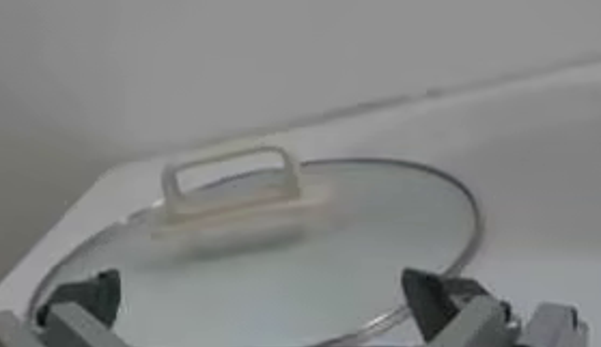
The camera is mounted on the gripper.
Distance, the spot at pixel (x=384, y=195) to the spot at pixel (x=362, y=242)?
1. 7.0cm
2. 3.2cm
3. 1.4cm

1.

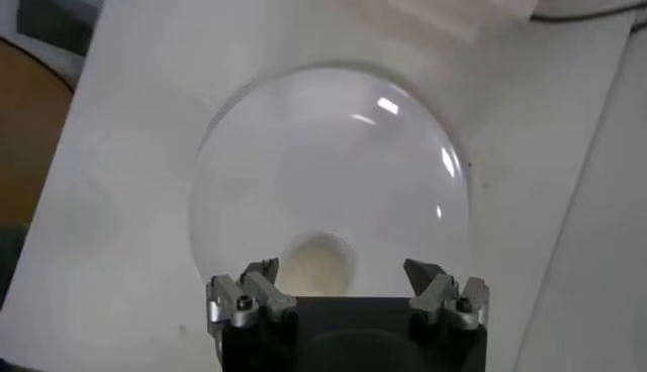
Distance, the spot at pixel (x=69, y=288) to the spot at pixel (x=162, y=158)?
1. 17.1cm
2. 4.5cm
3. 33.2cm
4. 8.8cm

1.

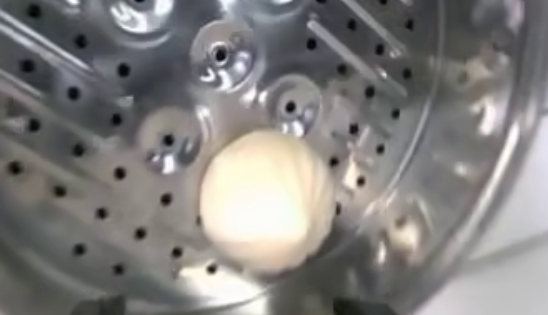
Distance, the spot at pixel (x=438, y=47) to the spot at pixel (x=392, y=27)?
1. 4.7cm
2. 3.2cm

2.

